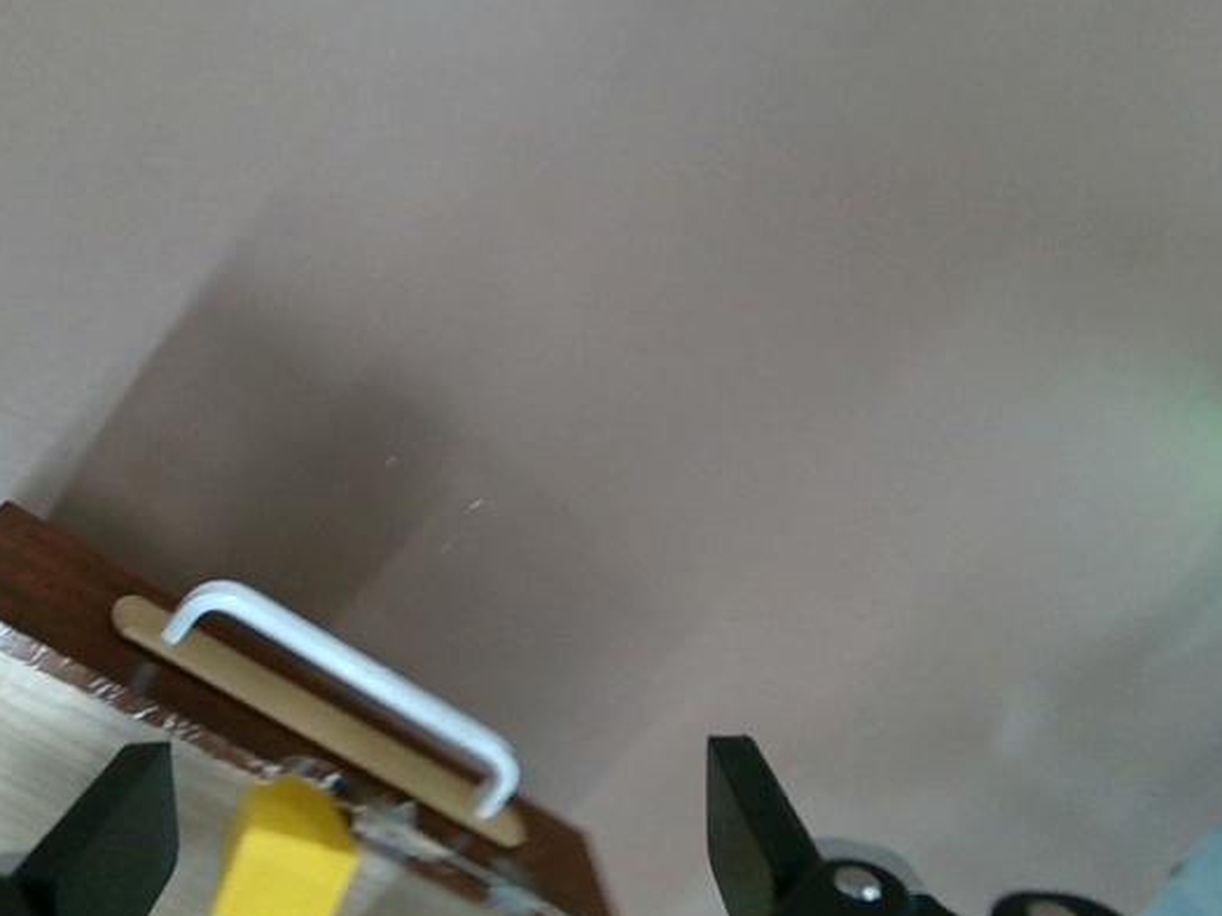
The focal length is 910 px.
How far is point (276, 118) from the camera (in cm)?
43.7
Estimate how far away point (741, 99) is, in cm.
46.2
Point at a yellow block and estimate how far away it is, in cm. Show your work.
Position in the image: (293, 849)
Opposite edges: (227, 842), (353, 870)
Span in the image = √((353 − 227)² + (870 − 842)²) = 129 px
True span ≈ 5.3 cm
Distance from the camera = focal length × true span ÷ span in the image = 910 × 5.3 ÷ 129 = 37.4 cm
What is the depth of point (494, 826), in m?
0.400
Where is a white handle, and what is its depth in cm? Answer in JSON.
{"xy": [220, 597], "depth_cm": 35.3}
